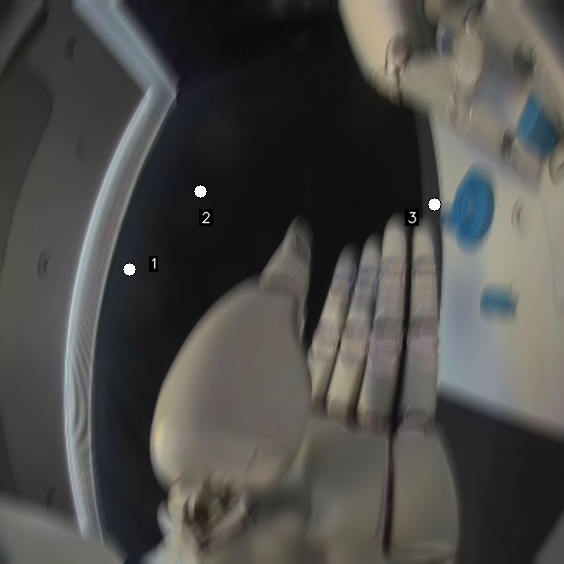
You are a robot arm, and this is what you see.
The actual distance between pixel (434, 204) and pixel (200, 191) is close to 0.872 metres.
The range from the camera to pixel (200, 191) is 0.819 metres.
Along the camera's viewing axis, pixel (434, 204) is 0.243 metres out.
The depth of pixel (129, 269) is 0.914 metres.
